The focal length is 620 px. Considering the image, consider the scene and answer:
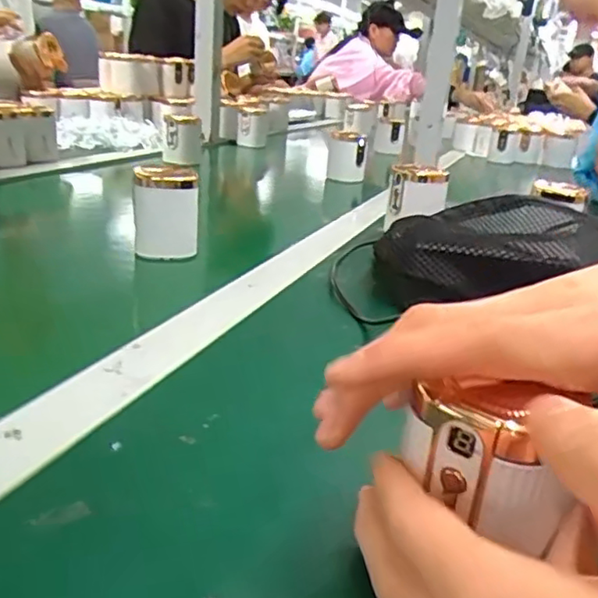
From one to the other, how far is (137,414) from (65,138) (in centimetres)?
85.2

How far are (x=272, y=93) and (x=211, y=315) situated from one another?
5.079ft

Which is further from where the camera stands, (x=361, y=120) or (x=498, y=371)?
(x=361, y=120)

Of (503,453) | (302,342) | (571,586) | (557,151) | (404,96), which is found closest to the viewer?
(571,586)

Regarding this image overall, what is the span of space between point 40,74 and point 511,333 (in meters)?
1.22

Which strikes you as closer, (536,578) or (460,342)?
(536,578)

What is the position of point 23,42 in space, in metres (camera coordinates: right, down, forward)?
(-0.499, -0.465, 1.127)

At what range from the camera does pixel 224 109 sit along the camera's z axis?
1235mm

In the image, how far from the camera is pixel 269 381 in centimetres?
35.2

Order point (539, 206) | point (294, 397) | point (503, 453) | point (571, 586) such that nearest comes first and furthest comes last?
1. point (571, 586)
2. point (503, 453)
3. point (294, 397)
4. point (539, 206)

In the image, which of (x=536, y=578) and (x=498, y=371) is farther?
(x=498, y=371)

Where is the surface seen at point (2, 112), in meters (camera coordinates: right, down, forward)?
(-0.387, -0.244, 0.814)

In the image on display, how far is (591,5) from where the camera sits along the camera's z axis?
1267 mm

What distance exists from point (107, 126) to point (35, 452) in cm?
90.9

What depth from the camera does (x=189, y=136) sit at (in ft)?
3.22

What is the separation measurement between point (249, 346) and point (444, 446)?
20.6cm

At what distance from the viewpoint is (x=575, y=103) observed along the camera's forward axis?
1.86 metres

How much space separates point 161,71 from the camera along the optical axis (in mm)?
1246

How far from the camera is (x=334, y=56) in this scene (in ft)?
8.09

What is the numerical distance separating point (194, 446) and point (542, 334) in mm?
167

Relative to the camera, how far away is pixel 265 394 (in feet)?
1.11

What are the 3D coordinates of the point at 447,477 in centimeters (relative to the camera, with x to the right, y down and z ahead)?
(4.7, 5.7, 19.8)

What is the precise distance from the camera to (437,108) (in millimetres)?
1048
